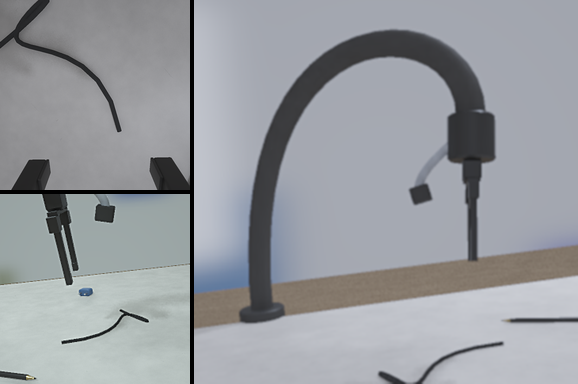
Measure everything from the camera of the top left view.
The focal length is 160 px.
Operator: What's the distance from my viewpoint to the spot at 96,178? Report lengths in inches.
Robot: 10 inches
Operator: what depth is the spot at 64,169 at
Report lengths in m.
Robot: 0.26 metres
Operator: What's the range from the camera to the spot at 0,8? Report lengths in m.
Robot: 0.22 metres
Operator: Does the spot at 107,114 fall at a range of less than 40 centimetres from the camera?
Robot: yes
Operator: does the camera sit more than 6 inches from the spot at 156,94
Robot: yes
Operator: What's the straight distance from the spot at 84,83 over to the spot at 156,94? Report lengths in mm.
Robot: 95 millimetres
